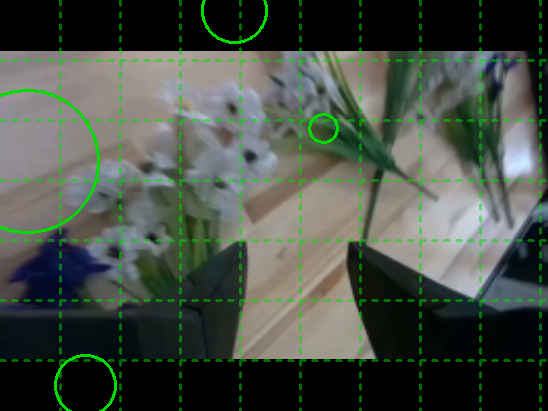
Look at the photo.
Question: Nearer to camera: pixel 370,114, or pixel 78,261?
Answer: Pixel 78,261

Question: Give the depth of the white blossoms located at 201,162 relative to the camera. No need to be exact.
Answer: 17 centimeters

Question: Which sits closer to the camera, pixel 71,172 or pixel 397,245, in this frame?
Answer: Pixel 71,172

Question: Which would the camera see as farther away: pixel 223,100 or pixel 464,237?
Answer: Pixel 464,237

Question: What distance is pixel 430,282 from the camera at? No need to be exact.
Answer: 7 centimeters

